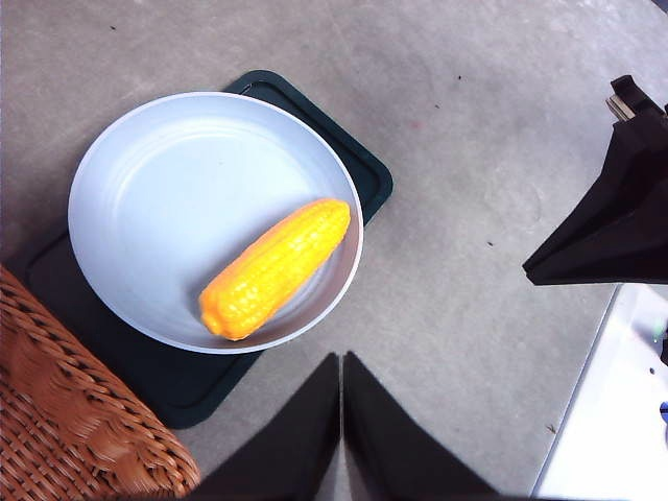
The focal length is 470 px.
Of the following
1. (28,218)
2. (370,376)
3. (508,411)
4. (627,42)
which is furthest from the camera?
(627,42)

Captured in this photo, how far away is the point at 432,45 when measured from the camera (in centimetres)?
51.3

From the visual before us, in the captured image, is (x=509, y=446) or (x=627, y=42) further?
(x=627, y=42)

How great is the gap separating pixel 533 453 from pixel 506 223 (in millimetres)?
203

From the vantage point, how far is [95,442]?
264 mm

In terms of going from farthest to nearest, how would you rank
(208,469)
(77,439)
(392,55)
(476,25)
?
(476,25), (392,55), (208,469), (77,439)

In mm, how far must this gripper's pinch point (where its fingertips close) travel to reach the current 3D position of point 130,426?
179

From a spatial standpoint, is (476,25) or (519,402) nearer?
(519,402)

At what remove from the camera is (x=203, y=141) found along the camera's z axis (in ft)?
1.263

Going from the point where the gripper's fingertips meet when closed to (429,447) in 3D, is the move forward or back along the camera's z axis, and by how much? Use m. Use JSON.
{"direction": "back", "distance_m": 0.046}

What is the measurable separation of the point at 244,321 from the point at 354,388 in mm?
218

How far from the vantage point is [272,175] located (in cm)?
39.5

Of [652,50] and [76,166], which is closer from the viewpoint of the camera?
[76,166]

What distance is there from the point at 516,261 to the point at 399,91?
202 mm

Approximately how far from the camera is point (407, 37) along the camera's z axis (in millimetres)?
506

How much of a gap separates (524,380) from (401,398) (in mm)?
114

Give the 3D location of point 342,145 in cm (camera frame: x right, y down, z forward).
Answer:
(0.1, -9.5, 42.8)

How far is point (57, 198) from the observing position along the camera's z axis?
1.119ft

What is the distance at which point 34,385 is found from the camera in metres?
0.267

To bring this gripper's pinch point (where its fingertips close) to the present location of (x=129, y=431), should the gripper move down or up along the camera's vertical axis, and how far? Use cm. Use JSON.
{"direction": "down", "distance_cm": 6.6}

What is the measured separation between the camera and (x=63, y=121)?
363 mm

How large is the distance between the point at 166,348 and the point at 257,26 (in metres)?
0.310

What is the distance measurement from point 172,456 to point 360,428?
20.1 cm

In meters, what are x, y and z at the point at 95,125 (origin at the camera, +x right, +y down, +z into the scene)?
(-0.191, -0.097, 0.369)

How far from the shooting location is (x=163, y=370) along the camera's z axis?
31.5 cm

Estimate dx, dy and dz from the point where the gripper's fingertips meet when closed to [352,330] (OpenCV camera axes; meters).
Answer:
(0.007, 0.033, 0.248)

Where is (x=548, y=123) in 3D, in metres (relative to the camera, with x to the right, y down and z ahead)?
(0.226, -0.140, 0.523)
